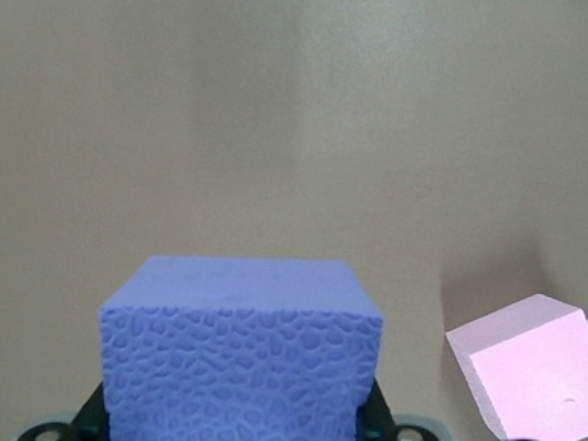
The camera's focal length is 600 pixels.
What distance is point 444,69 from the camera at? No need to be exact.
37 centimeters.
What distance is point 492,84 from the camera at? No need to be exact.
37 centimeters.
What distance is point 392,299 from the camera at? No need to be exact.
37 centimeters.
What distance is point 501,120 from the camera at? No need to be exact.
37 centimeters.
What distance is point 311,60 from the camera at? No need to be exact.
37 centimeters.
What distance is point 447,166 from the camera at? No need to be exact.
37 centimeters.
